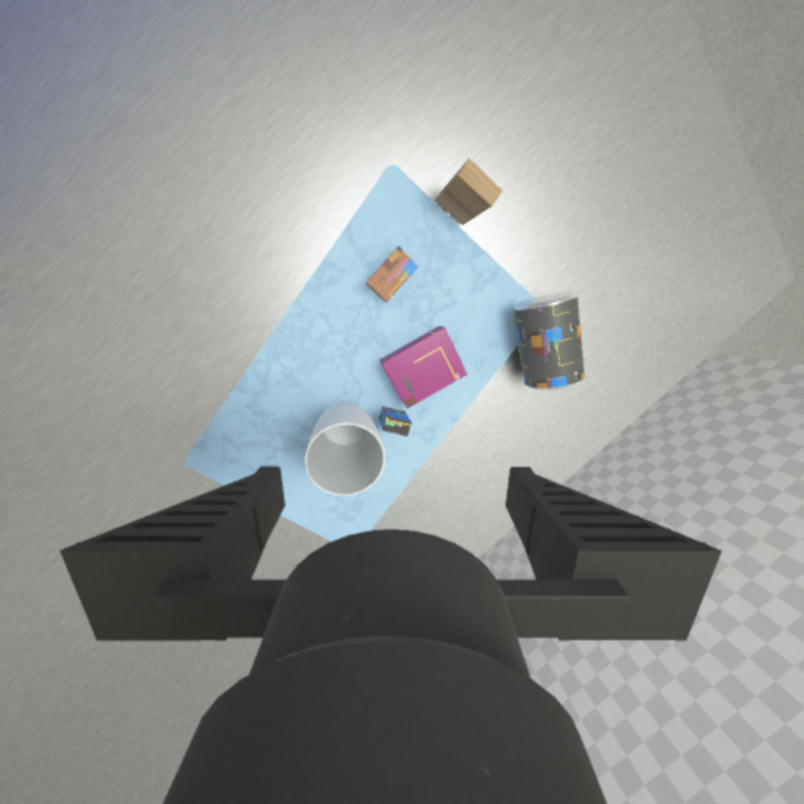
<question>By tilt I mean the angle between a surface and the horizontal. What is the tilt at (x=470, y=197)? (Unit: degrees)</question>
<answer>89 degrees</answer>
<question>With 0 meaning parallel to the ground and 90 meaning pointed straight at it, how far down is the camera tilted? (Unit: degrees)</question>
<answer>72 degrees</answer>
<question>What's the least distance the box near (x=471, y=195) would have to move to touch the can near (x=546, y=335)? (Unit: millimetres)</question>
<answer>113 mm</answer>
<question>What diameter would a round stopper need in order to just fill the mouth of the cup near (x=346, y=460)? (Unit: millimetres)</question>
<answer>78 mm</answer>
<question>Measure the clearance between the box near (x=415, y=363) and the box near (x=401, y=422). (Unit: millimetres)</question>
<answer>10 mm</answer>
